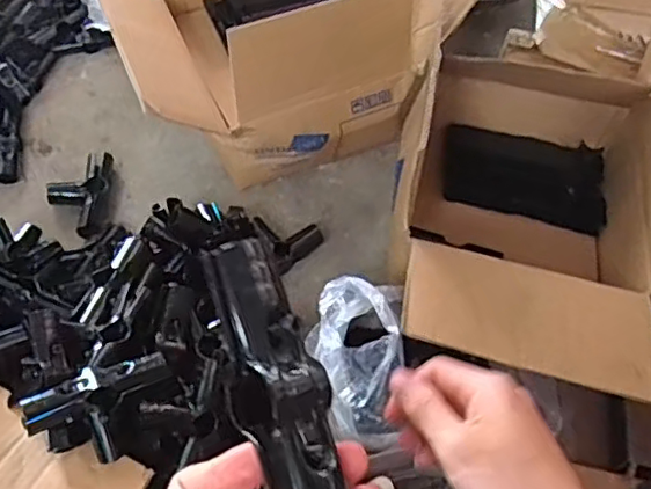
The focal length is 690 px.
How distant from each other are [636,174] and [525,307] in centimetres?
29.6

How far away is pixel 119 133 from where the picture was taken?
1044 millimetres

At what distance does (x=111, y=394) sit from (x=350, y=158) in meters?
0.568

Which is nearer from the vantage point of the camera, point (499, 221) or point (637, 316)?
point (637, 316)

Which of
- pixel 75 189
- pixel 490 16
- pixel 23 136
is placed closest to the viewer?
pixel 75 189

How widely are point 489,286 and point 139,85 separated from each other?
1.551 ft

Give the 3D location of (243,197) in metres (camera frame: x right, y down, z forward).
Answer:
(-0.120, -0.069, 0.989)

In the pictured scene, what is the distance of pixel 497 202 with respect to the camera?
1067 mm

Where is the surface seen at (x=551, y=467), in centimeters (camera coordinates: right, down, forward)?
(13.0, 12.8, 41.4)

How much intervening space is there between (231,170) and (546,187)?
46.9cm

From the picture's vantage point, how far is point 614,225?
3.161ft

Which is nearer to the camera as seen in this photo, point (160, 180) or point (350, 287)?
point (350, 287)

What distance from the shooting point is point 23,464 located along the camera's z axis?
0.624 m

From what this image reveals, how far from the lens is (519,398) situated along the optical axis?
0.446 metres

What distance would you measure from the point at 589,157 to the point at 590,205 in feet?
0.248

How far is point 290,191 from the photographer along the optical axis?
1005 mm

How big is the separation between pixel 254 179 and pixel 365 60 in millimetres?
234

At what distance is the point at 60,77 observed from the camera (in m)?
1.103

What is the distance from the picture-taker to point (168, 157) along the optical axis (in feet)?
3.357

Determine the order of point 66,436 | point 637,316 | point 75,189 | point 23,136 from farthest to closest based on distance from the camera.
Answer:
point 23,136 > point 75,189 > point 637,316 > point 66,436

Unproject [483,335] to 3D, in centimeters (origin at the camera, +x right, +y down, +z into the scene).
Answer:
(16.3, 9.3, 73.2)

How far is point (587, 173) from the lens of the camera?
1.034 meters
